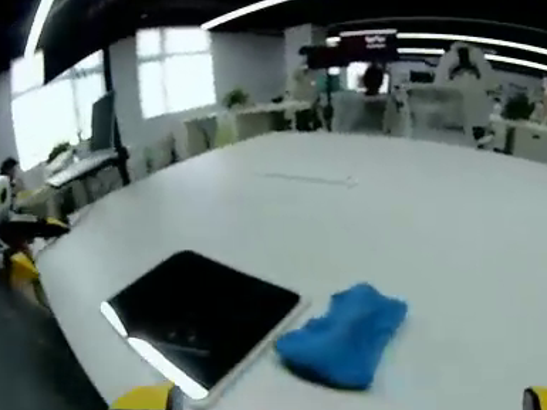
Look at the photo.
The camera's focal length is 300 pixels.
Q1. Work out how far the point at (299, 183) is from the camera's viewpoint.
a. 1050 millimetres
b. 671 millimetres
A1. b. 671 millimetres

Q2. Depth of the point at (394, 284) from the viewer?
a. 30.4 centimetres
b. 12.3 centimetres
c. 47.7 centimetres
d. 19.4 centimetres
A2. a. 30.4 centimetres

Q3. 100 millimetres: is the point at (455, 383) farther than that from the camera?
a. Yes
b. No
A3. a. Yes

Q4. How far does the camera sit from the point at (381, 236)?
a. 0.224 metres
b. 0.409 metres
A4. b. 0.409 metres

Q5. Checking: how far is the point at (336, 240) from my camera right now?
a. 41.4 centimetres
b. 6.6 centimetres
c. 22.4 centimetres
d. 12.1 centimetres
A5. a. 41.4 centimetres

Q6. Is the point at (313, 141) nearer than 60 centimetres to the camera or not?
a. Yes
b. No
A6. b. No

